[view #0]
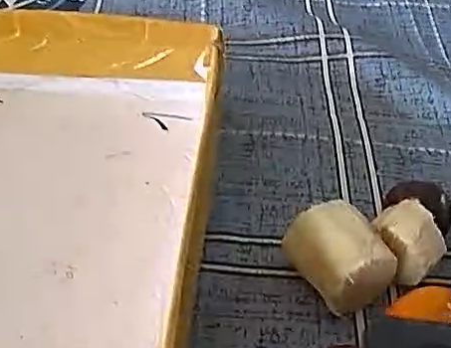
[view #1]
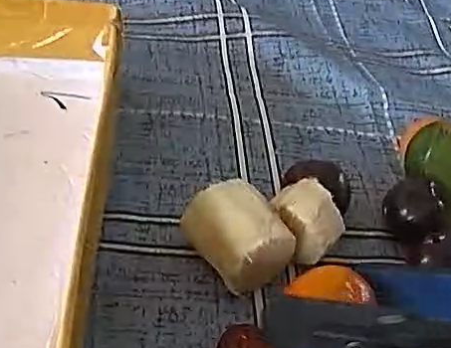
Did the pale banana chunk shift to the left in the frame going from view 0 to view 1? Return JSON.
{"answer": "yes"}

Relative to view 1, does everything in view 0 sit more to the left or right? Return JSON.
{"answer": "right"}

